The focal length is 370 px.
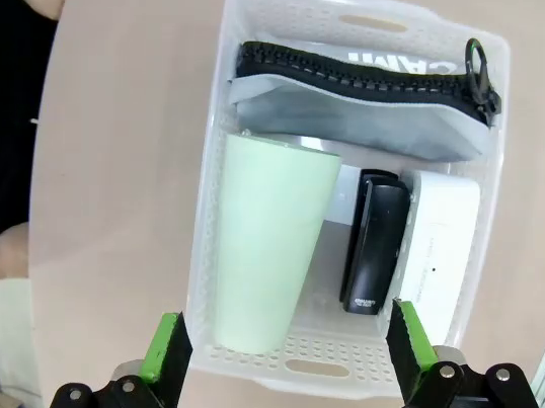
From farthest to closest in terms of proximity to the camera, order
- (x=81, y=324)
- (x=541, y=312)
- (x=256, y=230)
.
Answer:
(x=81, y=324), (x=541, y=312), (x=256, y=230)

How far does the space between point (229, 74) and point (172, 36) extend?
0.112 meters

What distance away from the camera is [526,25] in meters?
0.235

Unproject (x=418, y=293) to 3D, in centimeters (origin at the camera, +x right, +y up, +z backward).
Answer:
(9.7, -5.9, -22.6)

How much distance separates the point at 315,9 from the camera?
0.700ft

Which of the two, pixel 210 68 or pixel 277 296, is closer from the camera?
pixel 277 296

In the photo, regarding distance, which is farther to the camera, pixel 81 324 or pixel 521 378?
pixel 81 324

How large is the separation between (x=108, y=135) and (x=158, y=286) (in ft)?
0.485

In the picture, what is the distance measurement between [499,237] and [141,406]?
30.2 centimetres

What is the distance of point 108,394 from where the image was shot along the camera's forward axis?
0.096 m

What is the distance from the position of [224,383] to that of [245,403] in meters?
0.033

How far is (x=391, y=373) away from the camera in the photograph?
253 mm

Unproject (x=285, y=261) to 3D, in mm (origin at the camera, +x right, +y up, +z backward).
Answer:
(8, -35, -224)

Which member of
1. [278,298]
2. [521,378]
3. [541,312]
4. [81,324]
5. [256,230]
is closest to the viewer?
[521,378]

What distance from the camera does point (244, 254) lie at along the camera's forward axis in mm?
222

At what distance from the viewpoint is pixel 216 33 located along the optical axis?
0.276 m

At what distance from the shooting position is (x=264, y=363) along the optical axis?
10.34 inches

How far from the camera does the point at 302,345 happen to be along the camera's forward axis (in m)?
0.286

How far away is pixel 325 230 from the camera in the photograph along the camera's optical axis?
0.971 ft

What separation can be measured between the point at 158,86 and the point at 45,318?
303 mm

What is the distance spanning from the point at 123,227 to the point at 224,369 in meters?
0.161

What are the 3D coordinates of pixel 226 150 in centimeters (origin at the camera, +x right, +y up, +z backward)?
(-2.7, 3.2, -21.5)
